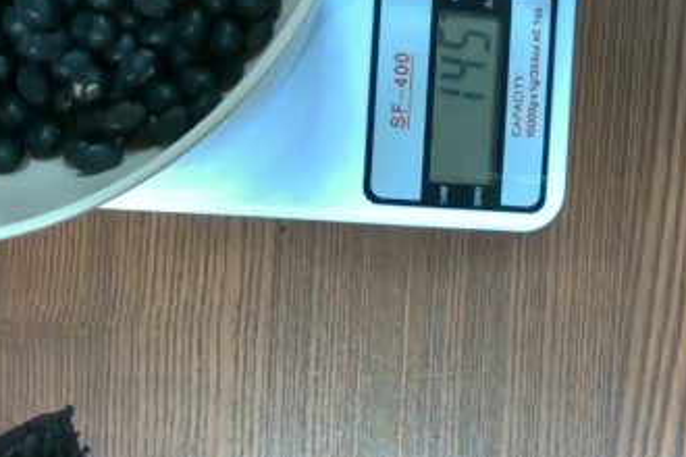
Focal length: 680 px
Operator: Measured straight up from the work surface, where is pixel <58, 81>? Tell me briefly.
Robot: It's 5 cm up.
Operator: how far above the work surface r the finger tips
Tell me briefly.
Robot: The drop is 13 cm.
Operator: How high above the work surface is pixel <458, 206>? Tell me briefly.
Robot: It's 2 cm up.
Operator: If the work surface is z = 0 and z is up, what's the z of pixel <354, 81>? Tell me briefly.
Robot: Its height is 2 cm.
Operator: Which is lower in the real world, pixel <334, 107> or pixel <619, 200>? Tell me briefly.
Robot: Pixel <619, 200> is lower.
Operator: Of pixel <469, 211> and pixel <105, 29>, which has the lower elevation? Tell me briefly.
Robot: It's pixel <469, 211>.
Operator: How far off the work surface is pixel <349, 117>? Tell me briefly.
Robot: It's 2 cm up.
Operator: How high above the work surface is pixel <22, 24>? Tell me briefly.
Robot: It's 6 cm up.
